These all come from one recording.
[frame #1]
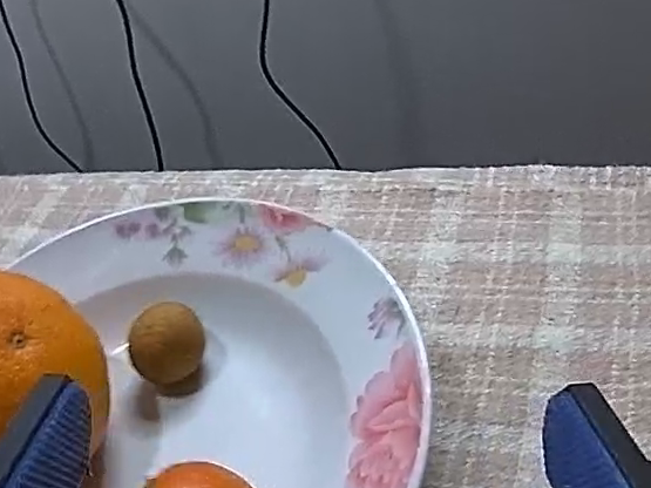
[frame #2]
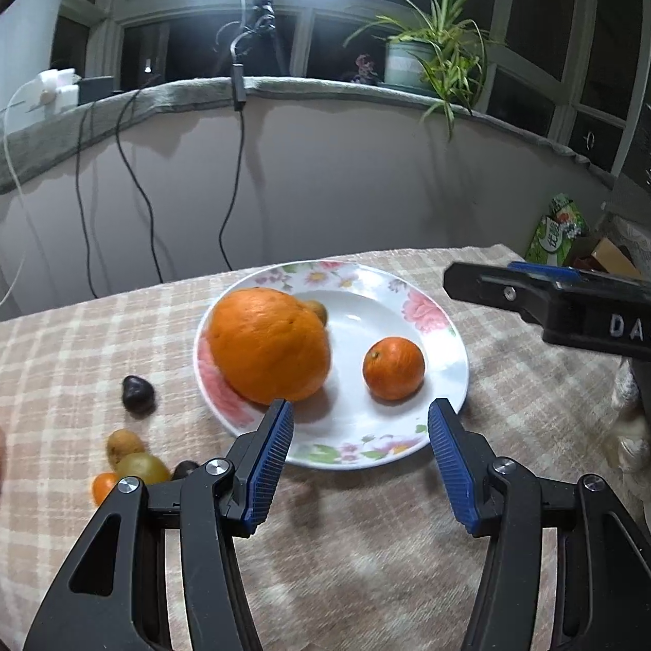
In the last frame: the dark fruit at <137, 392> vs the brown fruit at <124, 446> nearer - The brown fruit.
